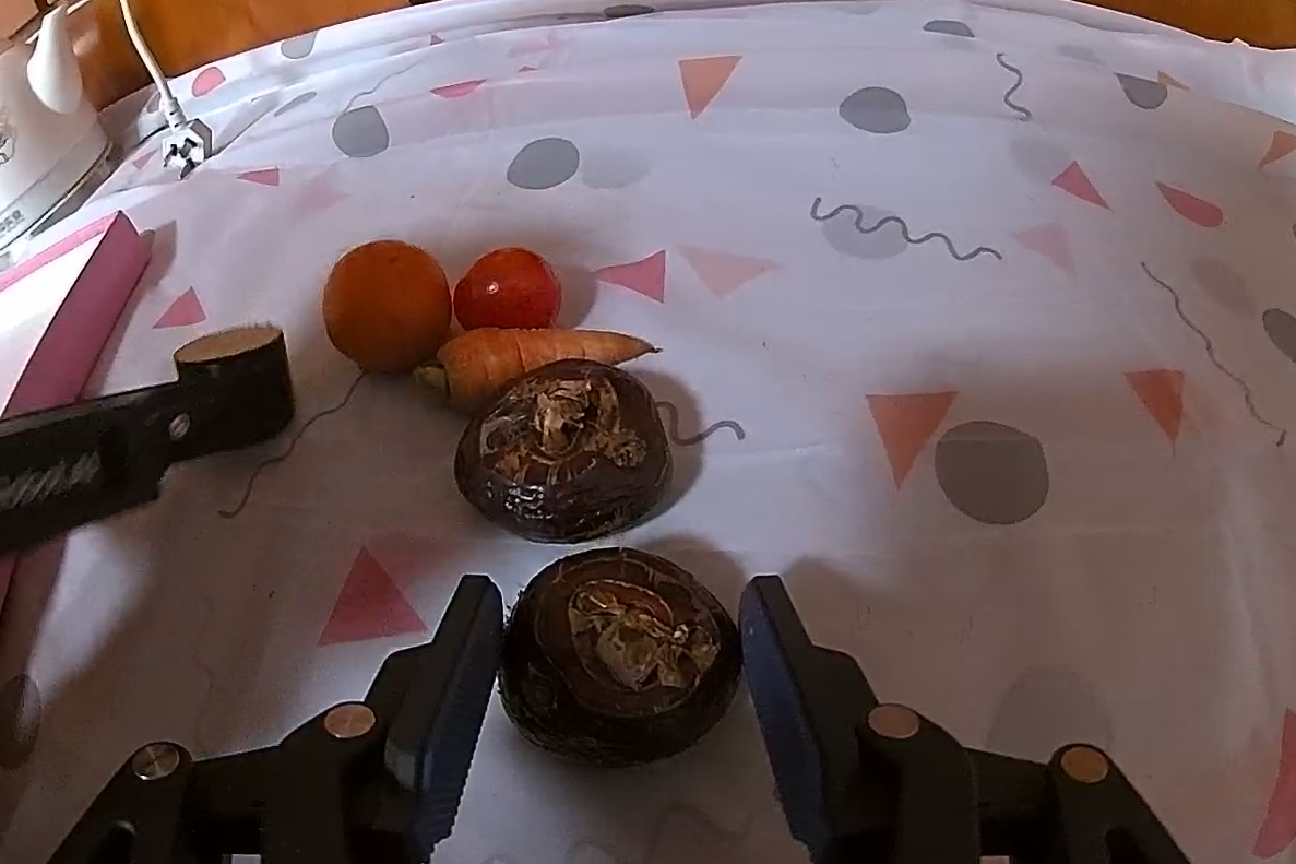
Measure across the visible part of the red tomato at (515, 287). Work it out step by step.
True size ~ 3.0 cm
Endpoints: (455, 288), (559, 287)
Apparent size = sqrt((559 - 455)**2 + (288 - 287)**2) = 104 px
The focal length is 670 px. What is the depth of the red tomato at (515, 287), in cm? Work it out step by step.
Depth = focal length * true size / apparent size = 670 * 3.0 / 104 = 19.3 cm
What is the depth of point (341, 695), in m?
0.128
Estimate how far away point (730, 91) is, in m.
0.247
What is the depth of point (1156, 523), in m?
0.123
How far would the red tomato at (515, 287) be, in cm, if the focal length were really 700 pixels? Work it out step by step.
Depth = focal length * true size / apparent size = 700 * 3.0 / 104 = 20.2 cm
